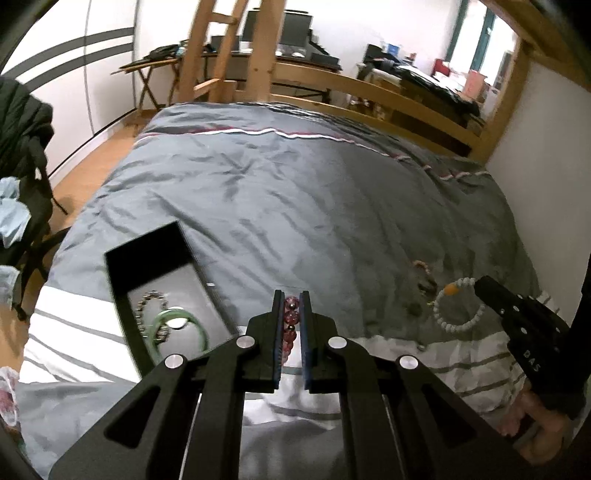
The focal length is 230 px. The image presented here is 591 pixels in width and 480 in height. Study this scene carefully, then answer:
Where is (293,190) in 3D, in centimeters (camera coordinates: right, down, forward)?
(-0.1, -10.4, 42.1)

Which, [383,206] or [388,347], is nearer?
[388,347]

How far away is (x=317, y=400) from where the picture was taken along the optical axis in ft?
0.713

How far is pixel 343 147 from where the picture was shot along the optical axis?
1.824 feet

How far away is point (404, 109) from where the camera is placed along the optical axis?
29.60 inches

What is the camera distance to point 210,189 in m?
0.399

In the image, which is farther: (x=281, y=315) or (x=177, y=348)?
(x=177, y=348)

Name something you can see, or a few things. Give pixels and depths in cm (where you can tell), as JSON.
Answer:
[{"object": "small bead bracelet", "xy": [147, 313]}, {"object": "striped white sheet", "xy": [406, 350]}, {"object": "grey duvet", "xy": [295, 207], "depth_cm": 39.9}, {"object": "open black jewelry box", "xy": [154, 273], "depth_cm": 28.8}, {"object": "pink bead bracelet", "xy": [289, 325]}, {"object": "green bangle", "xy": [178, 314]}]

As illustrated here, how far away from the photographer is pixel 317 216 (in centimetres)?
39.0

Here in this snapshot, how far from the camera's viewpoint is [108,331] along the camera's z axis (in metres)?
0.211

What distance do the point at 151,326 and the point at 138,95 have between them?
284.4cm

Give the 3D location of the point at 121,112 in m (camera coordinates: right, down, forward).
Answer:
(-1.848, -1.434, 1.595)

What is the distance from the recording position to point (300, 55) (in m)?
1.284

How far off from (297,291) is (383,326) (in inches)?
5.43

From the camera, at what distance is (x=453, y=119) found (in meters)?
0.760

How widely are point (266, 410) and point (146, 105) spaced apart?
2794 mm

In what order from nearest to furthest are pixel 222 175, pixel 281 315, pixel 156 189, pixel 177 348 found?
pixel 281 315 → pixel 177 348 → pixel 156 189 → pixel 222 175

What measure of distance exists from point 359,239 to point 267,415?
316mm
